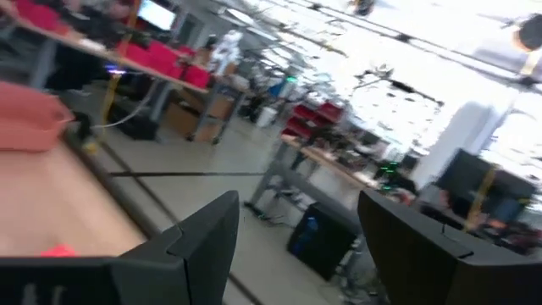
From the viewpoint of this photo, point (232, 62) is 345.8 centimetres away.
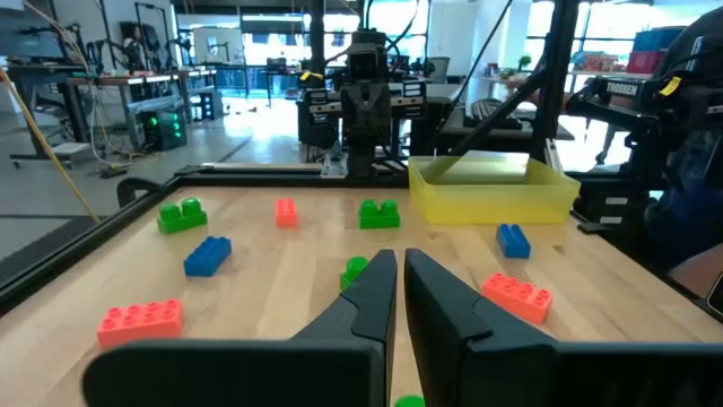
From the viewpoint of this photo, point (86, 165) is 363.9 centimetres away.
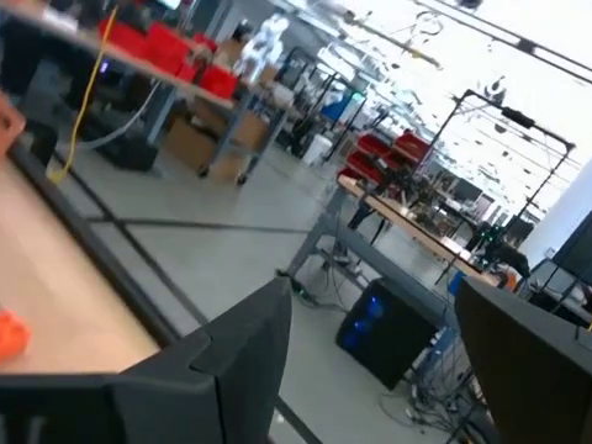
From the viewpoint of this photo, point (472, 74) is 405.5 centimetres away.
